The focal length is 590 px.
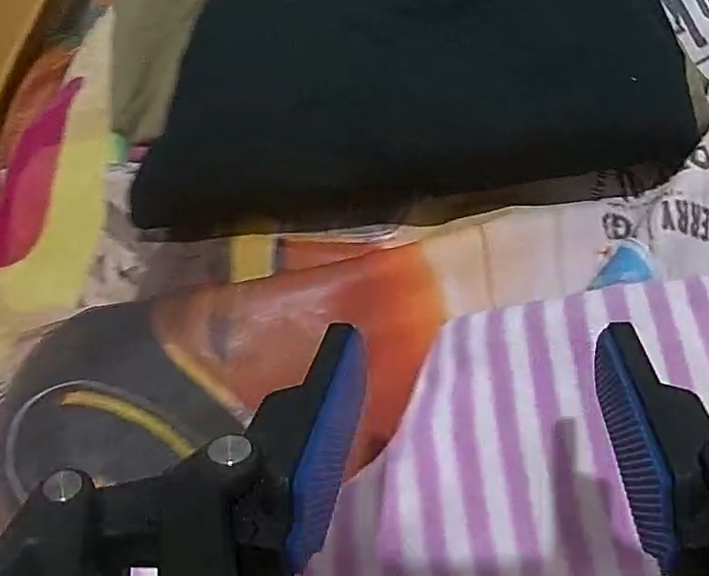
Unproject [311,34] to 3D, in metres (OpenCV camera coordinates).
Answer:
(-0.022, -0.111, 0.245)

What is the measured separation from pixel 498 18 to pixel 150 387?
210mm

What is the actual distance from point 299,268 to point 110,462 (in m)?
0.108

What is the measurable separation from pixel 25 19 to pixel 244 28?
358mm

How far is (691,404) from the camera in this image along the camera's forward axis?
0.277ft

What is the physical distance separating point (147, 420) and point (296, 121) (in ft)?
0.429

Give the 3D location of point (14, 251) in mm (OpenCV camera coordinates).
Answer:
(-190, -12, 287)

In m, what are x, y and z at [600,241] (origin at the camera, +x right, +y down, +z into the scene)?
(0.099, -0.017, 0.224)

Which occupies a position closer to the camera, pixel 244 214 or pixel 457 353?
pixel 457 353

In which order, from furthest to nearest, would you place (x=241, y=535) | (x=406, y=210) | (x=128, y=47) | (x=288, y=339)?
(x=128, y=47) → (x=406, y=210) → (x=288, y=339) → (x=241, y=535)

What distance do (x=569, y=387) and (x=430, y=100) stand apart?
0.128 m

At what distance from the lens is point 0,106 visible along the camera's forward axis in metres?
0.424

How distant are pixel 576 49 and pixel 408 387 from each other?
157 millimetres

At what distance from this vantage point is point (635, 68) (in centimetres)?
21.6

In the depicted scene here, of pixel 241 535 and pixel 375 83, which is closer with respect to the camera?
pixel 241 535

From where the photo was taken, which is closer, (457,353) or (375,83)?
(457,353)

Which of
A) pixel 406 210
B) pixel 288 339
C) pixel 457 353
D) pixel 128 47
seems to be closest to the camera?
pixel 457 353

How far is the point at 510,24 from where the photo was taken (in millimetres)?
233

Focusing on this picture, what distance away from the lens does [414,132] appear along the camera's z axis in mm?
225

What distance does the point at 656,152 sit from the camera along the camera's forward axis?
0.210m

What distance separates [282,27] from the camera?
0.814 feet

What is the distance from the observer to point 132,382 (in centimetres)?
20.6

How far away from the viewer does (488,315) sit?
188 mm
